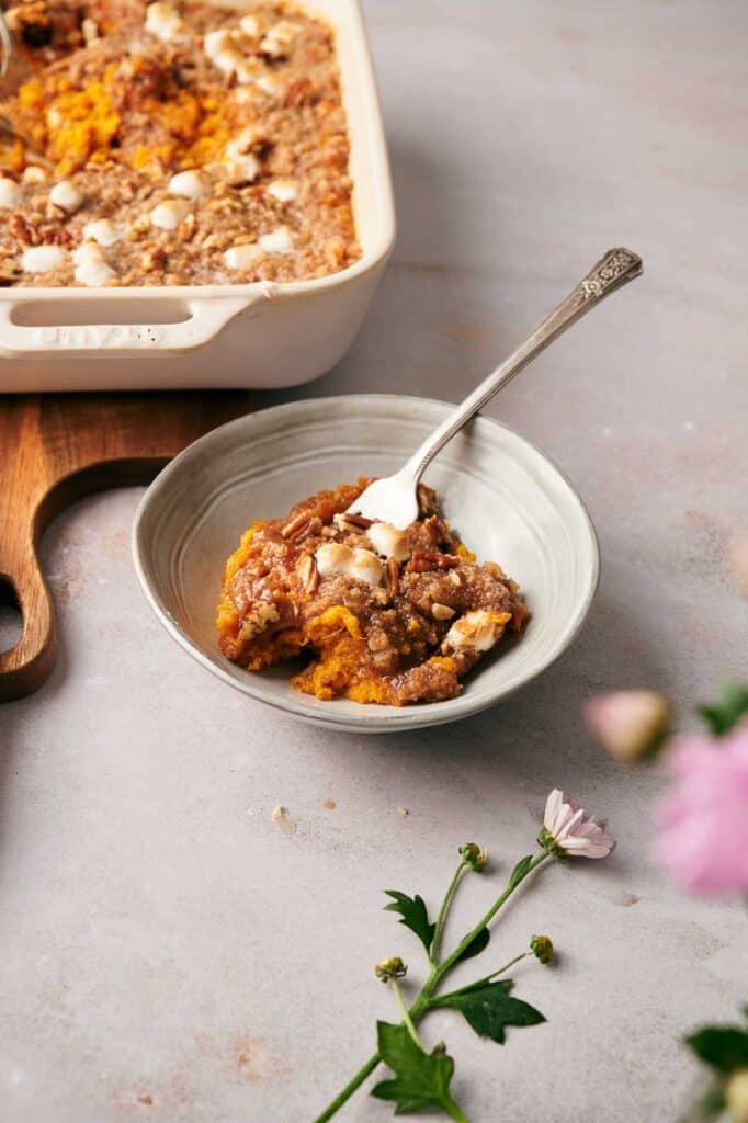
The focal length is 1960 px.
Is it the surface at (33,849) or the surface at (88,184) that's closer to the camera?
a: the surface at (88,184)
b: the surface at (33,849)
b
What is the distance between the camera and the silver fork located at (562,318)?
a: 0.732 m
b: 1.250 m
c: 0.428 m
a
Estimate the distance between the camera and the gray ceramic bowl located at (341,452).
a: 0.466 m
b: 0.743 m
b
Depth check: is the surface at (0,377) in front of the surface at (570,921) from the camera's point of view?
a: No
b: Yes
a
need distance the silver fork located at (562,318) to the gray ceramic bowl located at (341,452)
a: 0.096 m
b: 0.204 m
c: 0.046 m
a
